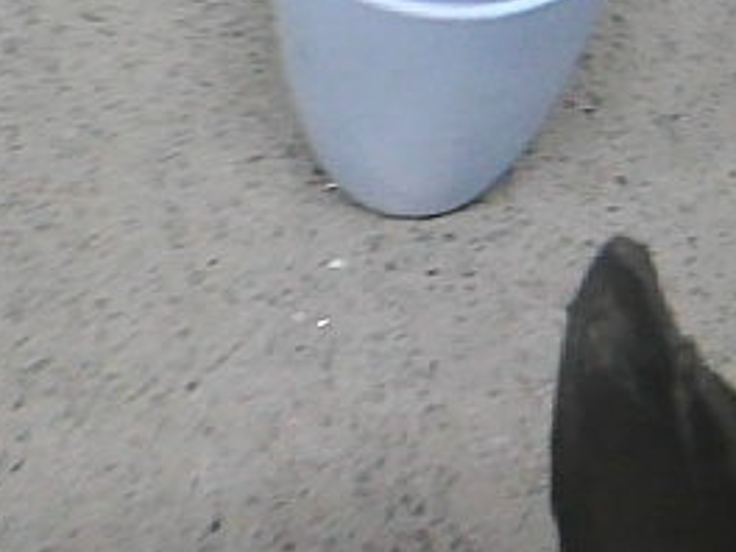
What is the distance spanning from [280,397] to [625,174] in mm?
109

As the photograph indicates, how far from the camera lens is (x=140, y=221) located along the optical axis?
0.350 metres

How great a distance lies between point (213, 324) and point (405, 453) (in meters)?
0.056

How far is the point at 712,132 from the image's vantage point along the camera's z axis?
37.0 cm

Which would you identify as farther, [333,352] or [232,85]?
[232,85]

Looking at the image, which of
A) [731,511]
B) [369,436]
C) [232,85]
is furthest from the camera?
[232,85]

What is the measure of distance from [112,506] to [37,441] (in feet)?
0.078

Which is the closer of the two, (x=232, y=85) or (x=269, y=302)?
(x=269, y=302)

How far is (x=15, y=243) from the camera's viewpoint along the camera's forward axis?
346 mm

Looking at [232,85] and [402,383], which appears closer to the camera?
[402,383]

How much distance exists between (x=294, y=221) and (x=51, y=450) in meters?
0.082

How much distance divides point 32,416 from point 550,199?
141 mm

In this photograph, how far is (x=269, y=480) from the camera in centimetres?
32.3

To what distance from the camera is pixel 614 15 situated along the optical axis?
0.386 m

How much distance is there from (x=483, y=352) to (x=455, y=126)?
65 millimetres

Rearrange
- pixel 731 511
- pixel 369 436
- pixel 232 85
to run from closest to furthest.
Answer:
1. pixel 731 511
2. pixel 369 436
3. pixel 232 85

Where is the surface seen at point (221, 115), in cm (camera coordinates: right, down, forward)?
(-4.0, -4.3, 36.6)

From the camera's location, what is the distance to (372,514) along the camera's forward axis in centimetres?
32.1

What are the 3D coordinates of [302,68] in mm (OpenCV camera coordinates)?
(-15, -46, 304)

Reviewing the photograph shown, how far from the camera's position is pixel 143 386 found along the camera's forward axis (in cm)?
33.1

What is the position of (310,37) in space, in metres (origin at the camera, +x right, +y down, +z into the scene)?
(-0.012, -0.050, 0.285)

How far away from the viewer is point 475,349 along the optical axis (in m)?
0.340

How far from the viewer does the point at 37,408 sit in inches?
12.88
